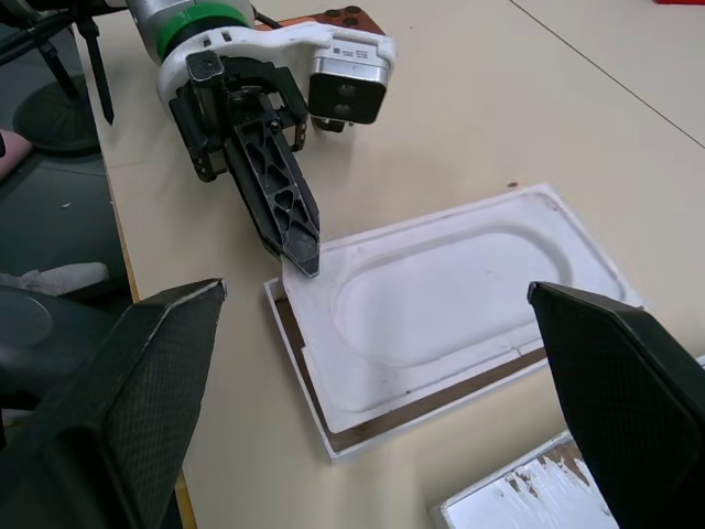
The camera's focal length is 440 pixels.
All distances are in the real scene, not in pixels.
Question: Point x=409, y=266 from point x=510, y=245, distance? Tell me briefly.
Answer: 6.2cm

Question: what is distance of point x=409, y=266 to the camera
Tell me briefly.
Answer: Around 24.6cm.

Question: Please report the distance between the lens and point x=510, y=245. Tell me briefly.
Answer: Estimated at 25.3cm.

